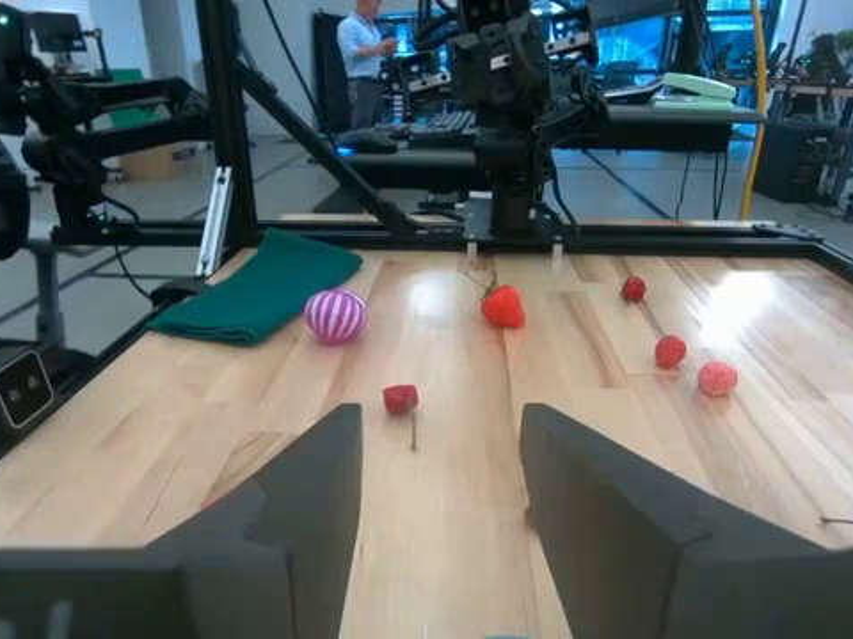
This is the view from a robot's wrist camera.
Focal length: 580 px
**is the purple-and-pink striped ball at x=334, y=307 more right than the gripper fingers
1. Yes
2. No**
2. No

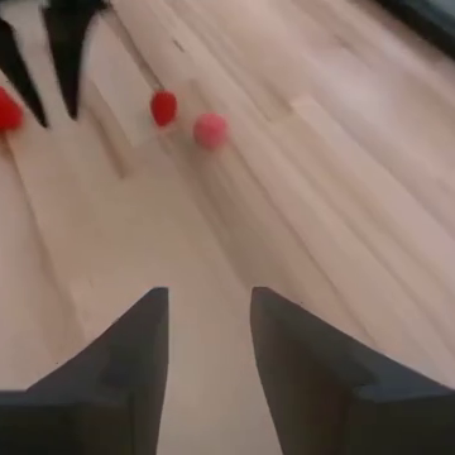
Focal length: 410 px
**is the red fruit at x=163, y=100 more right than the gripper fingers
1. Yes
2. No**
2. No

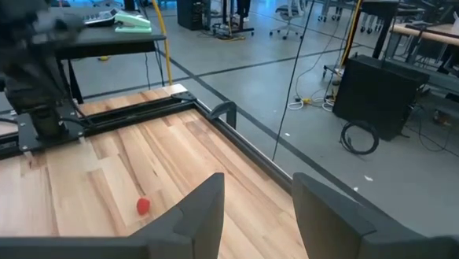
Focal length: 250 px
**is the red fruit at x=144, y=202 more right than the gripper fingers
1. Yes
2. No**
2. No

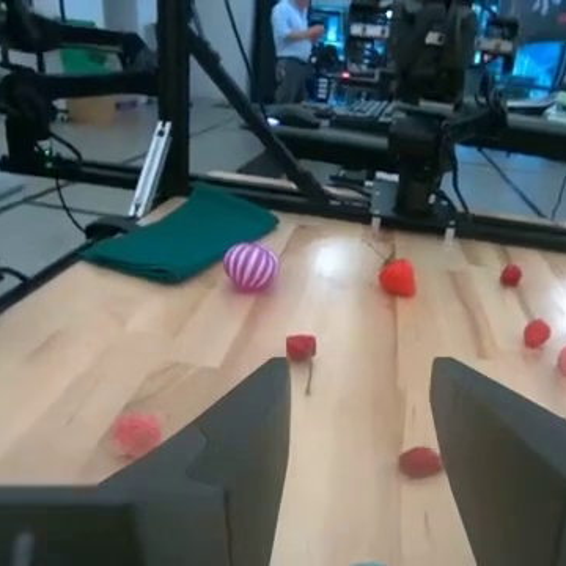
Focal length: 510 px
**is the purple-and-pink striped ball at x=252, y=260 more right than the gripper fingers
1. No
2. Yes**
1. No

